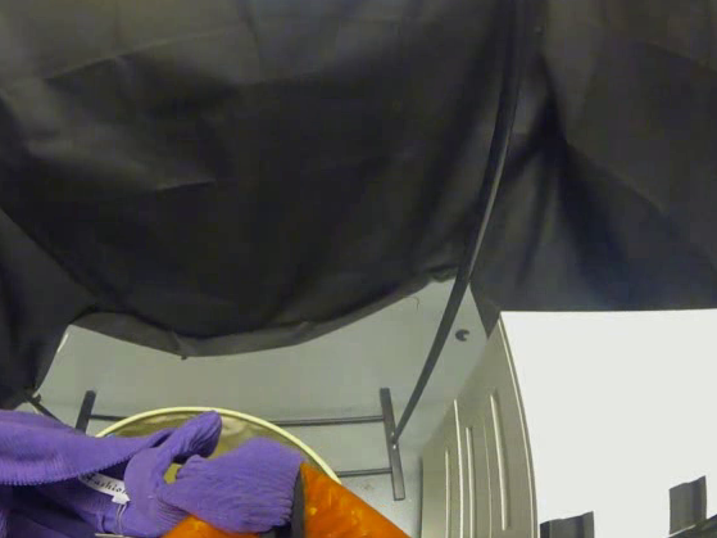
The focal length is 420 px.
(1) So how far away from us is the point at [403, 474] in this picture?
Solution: 88.1 cm.
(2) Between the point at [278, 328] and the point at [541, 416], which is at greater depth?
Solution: The point at [278, 328].
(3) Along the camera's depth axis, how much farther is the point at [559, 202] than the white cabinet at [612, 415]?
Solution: 63.4 cm.
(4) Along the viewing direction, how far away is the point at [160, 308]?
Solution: 102.0 cm.
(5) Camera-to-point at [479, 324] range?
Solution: 123.4 cm.
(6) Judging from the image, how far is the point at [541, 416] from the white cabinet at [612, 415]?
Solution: 10.0 cm.
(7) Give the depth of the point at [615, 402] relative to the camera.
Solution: 38.7 cm.
